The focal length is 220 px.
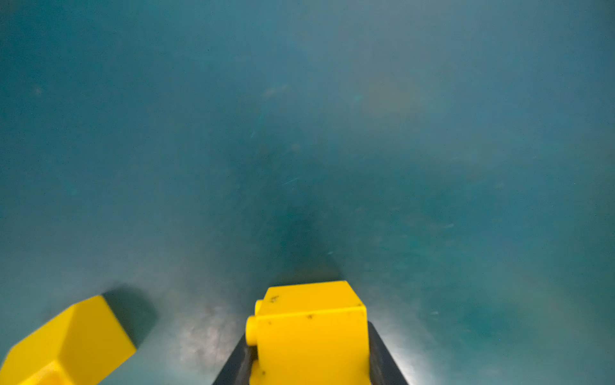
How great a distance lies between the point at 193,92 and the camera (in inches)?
4.31

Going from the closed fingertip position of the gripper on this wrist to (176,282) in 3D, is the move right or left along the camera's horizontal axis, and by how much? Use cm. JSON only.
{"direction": "left", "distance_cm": 6.2}

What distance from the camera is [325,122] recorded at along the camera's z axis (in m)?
0.112

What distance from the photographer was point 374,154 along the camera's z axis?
113mm

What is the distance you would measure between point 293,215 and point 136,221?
0.255 ft

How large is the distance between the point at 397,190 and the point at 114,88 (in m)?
0.152

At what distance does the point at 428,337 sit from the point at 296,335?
3.09 inches

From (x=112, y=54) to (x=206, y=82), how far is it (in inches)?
1.88

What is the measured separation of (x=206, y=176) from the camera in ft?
0.356

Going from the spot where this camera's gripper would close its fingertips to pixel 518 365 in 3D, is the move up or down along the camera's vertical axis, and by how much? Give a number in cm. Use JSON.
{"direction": "down", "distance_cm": 2.5}

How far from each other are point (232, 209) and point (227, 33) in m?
0.085

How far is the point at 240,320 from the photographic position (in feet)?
0.352

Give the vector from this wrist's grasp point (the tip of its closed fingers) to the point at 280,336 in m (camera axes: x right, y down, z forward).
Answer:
(-0.007, -0.010, -0.018)

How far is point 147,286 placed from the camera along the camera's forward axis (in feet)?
0.348

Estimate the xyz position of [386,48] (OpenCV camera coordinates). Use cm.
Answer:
(4.5, -8.0, 11.4)

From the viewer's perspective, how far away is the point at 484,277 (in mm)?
113

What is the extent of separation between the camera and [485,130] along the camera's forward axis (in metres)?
0.116

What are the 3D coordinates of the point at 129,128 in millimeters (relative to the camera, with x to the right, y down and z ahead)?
(-86, -39, 108)

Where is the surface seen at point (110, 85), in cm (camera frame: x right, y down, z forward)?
(-9.6, -5.8, 10.8)

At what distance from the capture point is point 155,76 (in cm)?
10.9

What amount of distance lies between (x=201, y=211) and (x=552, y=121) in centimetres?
19.2

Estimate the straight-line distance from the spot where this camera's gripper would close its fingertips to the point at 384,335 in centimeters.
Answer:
4.7
